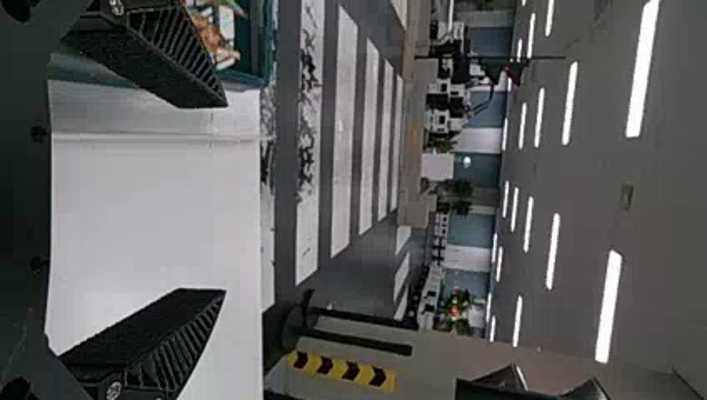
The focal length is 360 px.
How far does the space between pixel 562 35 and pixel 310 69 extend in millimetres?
5876

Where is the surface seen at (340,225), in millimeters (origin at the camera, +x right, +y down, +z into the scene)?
(-126, 274, 3610)

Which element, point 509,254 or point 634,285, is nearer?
point 634,285

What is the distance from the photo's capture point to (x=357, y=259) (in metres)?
4.314

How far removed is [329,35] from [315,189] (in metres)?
1.247

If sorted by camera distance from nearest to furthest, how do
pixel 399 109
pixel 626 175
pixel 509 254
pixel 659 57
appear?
pixel 659 57 → pixel 626 175 → pixel 399 109 → pixel 509 254

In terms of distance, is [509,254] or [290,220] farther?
[509,254]

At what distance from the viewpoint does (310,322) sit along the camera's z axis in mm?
2991

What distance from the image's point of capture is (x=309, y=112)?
2682 millimetres

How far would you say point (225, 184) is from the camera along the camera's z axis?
599 mm

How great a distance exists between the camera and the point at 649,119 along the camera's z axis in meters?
3.201

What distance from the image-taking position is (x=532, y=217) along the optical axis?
25.519ft

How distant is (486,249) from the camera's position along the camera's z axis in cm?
1451.2

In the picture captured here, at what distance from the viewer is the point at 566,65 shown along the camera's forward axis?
6.126 meters

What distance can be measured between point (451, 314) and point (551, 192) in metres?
5.495

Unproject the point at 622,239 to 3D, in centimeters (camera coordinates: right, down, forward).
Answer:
(264.7, 40.3, 352.6)

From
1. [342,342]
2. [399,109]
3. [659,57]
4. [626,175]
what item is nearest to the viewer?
[342,342]

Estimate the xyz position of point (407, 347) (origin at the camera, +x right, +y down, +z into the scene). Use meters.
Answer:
(0.353, 0.978, 2.360)

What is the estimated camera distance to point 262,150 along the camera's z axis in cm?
207.7

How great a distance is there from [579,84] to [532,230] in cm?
339.1

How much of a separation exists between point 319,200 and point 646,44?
3.339m

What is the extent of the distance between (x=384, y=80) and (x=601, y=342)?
395.4 centimetres

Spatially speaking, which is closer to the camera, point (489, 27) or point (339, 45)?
point (339, 45)
